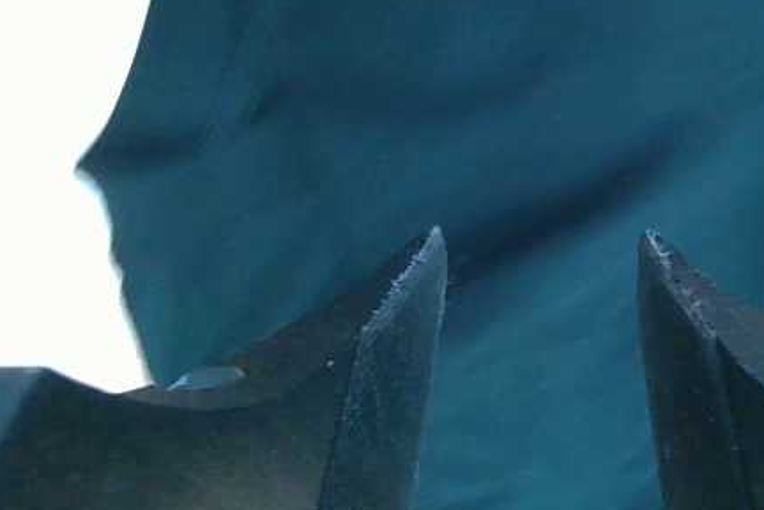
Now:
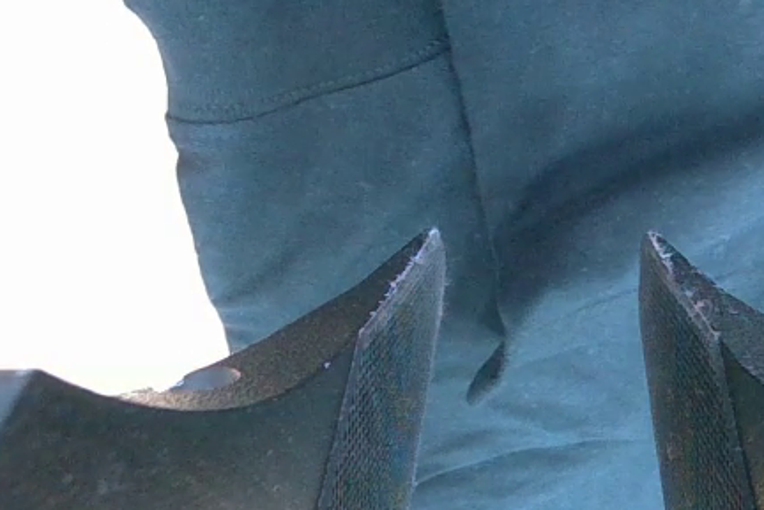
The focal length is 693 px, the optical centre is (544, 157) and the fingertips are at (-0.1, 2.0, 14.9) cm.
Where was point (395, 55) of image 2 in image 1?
[280, 201]
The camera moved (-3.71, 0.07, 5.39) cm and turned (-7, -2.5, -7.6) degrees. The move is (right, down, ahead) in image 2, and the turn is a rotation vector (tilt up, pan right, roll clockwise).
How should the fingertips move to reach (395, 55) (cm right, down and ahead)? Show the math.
Match in image 1: (280, 201)
Lens distortion: small
Corrected for the turn = (280, 201) rotated by (7, 2.5, 7.6) degrees = (316, 84)
Parallax in x = 316 - 395 = -79 px
Pixels from centre = 316 - 544 = -228 px
Depth = (focal length * move right - pixels from centre * move ahead) / parallax = (693 * (-3.71) - (-228) * 5.39) / (-79) = (-2571.03 - (-1228.92)) / (-79) = -1342.11 / (-79) = 17.0 cm
Right of the camera = (x - centre x) * depth / focal length = (395 - 544) * 17.0 / 693 = -3.7 cm
Down from the camera = (y - centre y) * depth / focal length = (55 - 157) * 17.0 / 693 = -2.5 cm
From the fingertips = (right, down, depth) - fingertips = (-3.7, -2.5, 17.0) - (-0.1, 2.0, 14.9) = (-3.6, -4.5, 2.1) cm
Is that point where the fingertips would close? no
